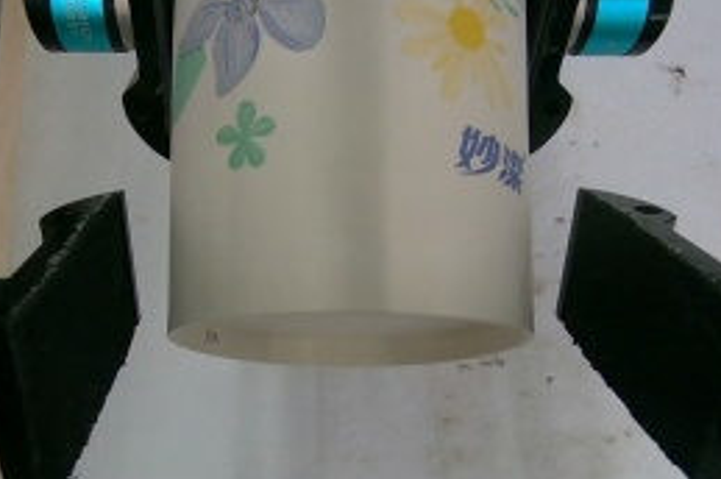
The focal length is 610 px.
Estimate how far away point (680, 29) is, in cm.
25.0
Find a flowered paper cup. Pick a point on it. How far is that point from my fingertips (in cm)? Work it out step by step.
Where the fingertips would meet: pixel (348, 296), depth ~ 11.2 cm
Flowered paper cup: pixel (352, 213), depth ~ 7.7 cm
Forward = object depth - fingertip depth = 7.7 - 11.2 = -3.5 cm
Right of the fingertips ~ -0.2 cm
Down from the fingertips ~ -1.3 cm
Distance = sqrt(forward**2 + right**2 + down**2) = sqrt((-3.5)**2 + (-0.2)**2 + (-1.3)**2) = 3.7 cm
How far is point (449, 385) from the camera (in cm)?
20.3
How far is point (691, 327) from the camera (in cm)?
7.5
